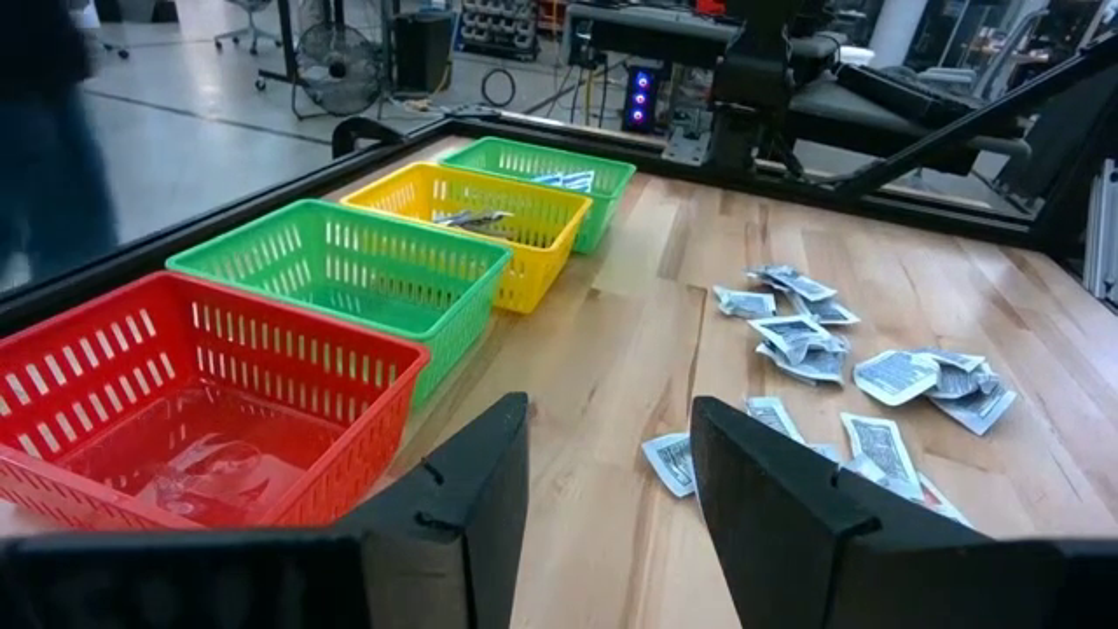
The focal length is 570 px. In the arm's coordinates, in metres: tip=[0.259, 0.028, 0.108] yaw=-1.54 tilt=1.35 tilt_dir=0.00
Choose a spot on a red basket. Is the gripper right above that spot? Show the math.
Red basket: at (203, 404)
Where the gripper would land: below the picture
Error right in the picture ≈ -0.180 m
Error up in the picture ≈ 0.133 m
Picture right, in the arm's axes = (cos(yaw), sin(yaw)) = (cos(-1.54), sin(-1.54)) = (0.031, -1.000)
Picture up, in the arm's axes = (-sin(yaw), cos(yaw)) = (1.000, 0.031)
Move = error right * picture right + error up * picture up = -0.180 * (0.031, -1.000) + 0.133 * (1.000, 0.031) = (0.127, 0.184) m
Target = tip + move = (0.259, 0.028) + (0.127, 0.184) = (0.386, 0.212) m
Distance to move = sqrt(0.127^2 + 0.184^2) = 0.224 m
Lined up (within 0.02 m)? 0.224 >= 0.02, so no
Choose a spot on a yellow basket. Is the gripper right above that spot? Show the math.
Yellow basket: at (425, 193)
Where the gripper would land: below the picture
Error right in the picture ≈ -0.118 m
Error up in the picture ≈ 0.381 m
Picture right, in the arm's axes = (cos(yaw), sin(yaw)) = (cos(-1.54), sin(-1.54)) = (0.031, -1.000)
Picture up, in the arm's axes = (-sin(yaw), cos(yaw)) = (1.000, 0.031)
Move = error right * picture right + error up * picture up = -0.118 * (0.031, -1.000) + 0.381 * (1.000, 0.031) = (0.377, 0.130) m
Target = tip + move = (0.259, 0.028) + (0.377, 0.130) = (0.636, 0.158) m
Distance to move = sqrt(0.377^2 + 0.130^2) = 0.399 m
Lined up (within 0.02 m)? 0.399 >= 0.02, so no
